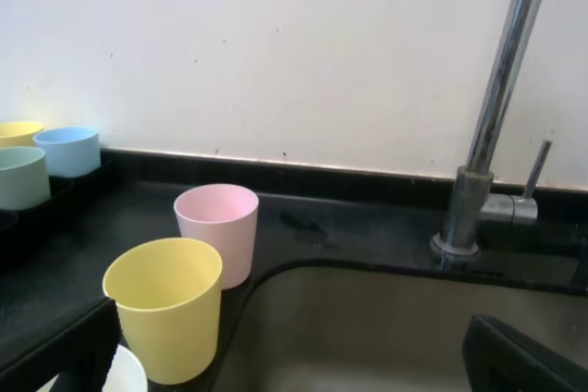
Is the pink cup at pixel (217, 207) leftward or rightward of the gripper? left
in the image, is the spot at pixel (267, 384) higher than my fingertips no
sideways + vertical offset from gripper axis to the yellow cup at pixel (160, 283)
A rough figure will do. left: 10 cm, down: 11 cm
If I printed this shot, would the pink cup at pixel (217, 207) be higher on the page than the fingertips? yes
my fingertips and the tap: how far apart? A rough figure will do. about 34 cm
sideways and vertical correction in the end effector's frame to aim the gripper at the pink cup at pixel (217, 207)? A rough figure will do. left: 8 cm, down: 10 cm
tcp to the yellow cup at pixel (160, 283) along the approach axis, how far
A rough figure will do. about 14 cm
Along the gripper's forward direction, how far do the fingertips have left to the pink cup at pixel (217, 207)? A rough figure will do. about 24 cm
